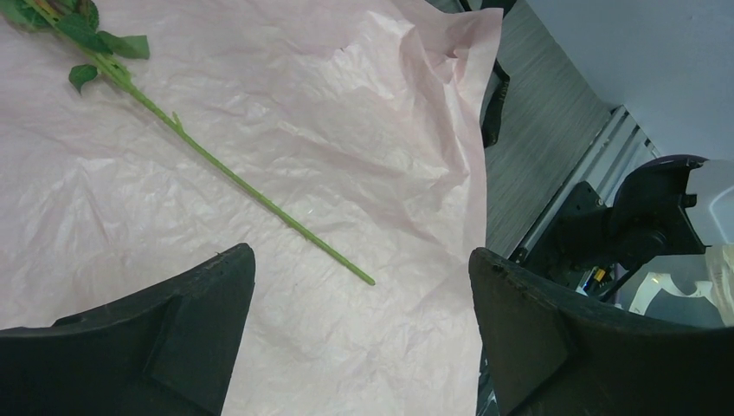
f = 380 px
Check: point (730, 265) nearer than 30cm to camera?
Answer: No
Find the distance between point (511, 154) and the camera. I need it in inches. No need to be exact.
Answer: 18in
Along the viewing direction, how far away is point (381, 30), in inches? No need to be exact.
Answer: 16in
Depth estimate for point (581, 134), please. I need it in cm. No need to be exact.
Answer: 54cm
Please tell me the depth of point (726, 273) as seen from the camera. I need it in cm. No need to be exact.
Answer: 56cm
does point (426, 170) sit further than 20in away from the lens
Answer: No
